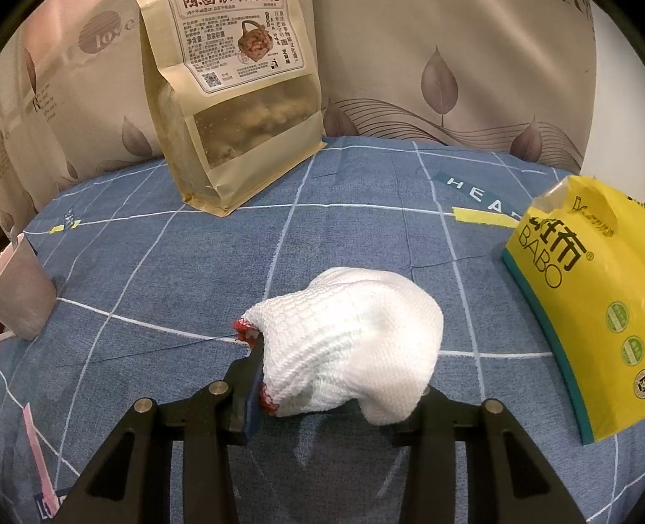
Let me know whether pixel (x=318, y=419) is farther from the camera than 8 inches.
no
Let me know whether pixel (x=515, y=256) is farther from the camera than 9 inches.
no
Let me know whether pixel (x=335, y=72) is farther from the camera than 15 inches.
no
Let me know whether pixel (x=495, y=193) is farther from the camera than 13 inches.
no
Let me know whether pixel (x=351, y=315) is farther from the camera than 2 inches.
yes
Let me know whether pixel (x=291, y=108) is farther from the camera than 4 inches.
yes
